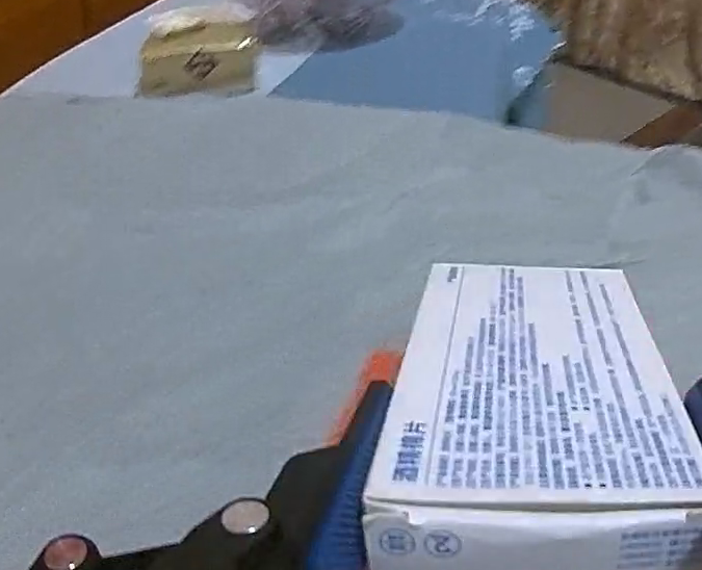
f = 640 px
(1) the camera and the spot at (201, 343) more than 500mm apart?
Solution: No.
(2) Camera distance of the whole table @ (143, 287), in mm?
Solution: 370mm.
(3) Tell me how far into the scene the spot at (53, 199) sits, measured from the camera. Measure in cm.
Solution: 45.1cm.
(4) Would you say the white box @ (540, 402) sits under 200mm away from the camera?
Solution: Yes.
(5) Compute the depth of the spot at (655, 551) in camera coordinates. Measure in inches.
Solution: 3.1in.
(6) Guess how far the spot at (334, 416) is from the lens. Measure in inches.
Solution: 11.4in.
